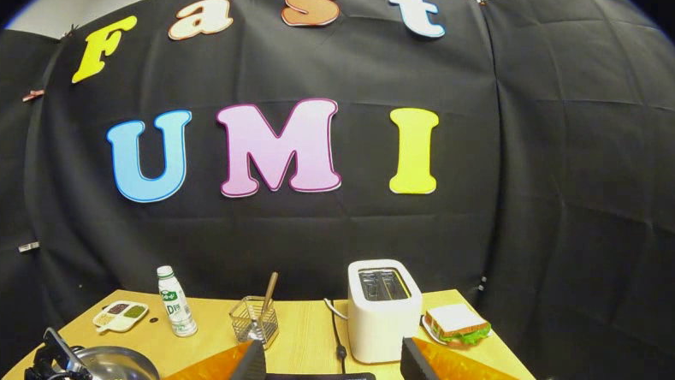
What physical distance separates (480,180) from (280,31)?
2.972 feet

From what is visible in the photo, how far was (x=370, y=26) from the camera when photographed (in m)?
0.823

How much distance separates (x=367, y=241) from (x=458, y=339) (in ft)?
1.565

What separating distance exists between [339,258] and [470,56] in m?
1.010

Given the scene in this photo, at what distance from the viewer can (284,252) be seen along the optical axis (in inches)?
32.78

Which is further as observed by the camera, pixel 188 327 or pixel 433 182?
pixel 433 182

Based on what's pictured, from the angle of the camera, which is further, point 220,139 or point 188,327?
point 220,139

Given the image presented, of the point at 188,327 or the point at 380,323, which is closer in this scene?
the point at 380,323

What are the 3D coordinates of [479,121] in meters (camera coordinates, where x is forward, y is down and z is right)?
(0.873, -0.295, 0.512)

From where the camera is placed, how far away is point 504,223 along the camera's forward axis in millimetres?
855

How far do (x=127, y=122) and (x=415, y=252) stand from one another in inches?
44.74

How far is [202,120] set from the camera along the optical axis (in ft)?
2.533

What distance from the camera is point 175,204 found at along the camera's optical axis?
783 millimetres

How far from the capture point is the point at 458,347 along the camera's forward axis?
42.8cm

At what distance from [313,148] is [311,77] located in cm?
26.7

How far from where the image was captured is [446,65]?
85.6cm

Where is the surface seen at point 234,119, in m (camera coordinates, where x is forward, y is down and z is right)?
(0.778, -0.255, -0.311)

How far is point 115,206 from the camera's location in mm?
738

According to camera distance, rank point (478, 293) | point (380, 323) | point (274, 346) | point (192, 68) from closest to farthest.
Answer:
1. point (380, 323)
2. point (274, 346)
3. point (192, 68)
4. point (478, 293)

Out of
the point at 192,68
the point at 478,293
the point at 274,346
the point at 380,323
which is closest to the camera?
the point at 380,323

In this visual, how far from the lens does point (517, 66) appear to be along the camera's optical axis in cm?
78.5

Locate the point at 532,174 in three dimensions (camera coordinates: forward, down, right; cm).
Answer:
(75.9, -8.5, 66.3)

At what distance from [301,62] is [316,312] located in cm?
85.0
